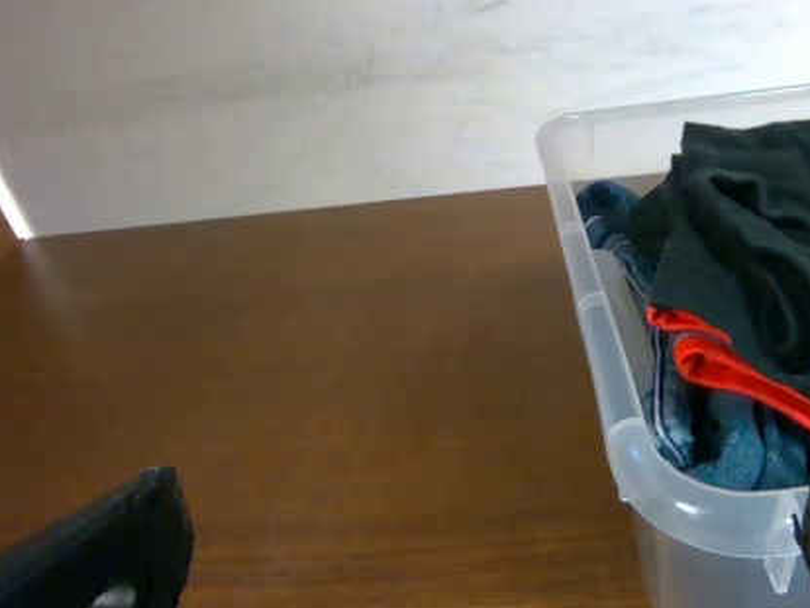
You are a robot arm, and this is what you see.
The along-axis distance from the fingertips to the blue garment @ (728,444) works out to 8.4cm.
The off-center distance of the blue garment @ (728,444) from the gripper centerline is 7.1cm right.
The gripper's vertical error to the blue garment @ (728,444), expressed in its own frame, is 6.4cm down.
